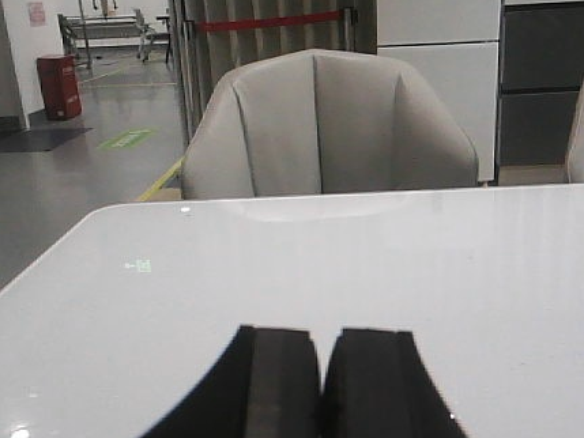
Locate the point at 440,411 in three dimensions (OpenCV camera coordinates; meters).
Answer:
(0.020, 0.027, 0.091)

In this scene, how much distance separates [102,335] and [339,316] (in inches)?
8.01

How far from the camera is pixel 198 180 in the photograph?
1.096 m

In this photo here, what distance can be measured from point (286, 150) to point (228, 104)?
0.426 feet

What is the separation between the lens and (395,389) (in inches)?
3.76

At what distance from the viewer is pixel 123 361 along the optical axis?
21.10 inches

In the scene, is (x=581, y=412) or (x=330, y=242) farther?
(x=330, y=242)

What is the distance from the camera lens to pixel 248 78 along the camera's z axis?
1188 mm

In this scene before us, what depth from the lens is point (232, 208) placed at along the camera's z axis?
0.888 metres

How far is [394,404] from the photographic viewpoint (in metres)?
0.092

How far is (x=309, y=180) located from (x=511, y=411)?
0.812 m

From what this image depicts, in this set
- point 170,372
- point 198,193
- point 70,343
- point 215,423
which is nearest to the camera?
point 215,423

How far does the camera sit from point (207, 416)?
0.289 feet

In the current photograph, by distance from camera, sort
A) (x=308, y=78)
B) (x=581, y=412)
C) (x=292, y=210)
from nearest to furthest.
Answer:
(x=581, y=412)
(x=292, y=210)
(x=308, y=78)

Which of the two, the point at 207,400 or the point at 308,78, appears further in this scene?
the point at 308,78

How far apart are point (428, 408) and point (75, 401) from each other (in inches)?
17.48

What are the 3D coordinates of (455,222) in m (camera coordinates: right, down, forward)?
(0.193, 0.004, 0.781)

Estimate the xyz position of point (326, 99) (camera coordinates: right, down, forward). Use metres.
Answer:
(0.062, -0.215, 1.206)

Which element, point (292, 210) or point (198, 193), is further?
point (198, 193)

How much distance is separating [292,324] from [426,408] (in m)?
0.481

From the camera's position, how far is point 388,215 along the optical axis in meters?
0.819

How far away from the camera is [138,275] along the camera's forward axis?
2.293ft

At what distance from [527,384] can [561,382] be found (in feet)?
0.077
